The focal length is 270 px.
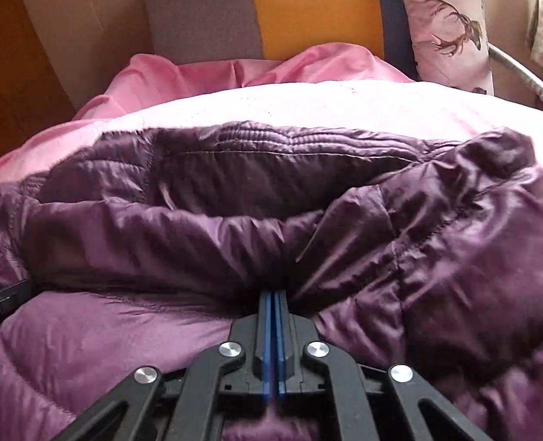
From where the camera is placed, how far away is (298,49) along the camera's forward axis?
0.702 meters

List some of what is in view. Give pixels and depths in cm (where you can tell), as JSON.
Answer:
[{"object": "deer-print pillow", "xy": [442, 18]}, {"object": "pink quilted bed cover", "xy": [420, 111], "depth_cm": 21.5}]

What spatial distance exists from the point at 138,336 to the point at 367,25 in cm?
90.4

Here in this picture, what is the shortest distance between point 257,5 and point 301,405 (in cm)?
90.2

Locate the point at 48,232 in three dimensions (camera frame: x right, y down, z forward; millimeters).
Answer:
(-122, 5, 109)

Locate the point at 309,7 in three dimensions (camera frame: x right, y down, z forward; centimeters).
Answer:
(11.3, -64.1, 60.8)

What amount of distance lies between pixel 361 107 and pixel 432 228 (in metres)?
0.181

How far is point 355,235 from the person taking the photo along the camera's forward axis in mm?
102

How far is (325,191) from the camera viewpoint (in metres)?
0.120

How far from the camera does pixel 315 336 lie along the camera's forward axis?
0.268 feet

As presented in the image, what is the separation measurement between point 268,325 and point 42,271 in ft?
0.426

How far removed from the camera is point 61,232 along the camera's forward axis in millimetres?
108

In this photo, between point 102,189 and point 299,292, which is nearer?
point 299,292

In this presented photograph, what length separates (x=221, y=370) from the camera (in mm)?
64

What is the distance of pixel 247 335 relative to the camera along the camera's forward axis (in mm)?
83

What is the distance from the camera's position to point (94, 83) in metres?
1.046

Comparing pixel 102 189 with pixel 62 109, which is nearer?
pixel 102 189

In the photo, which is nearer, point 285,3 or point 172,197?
point 172,197
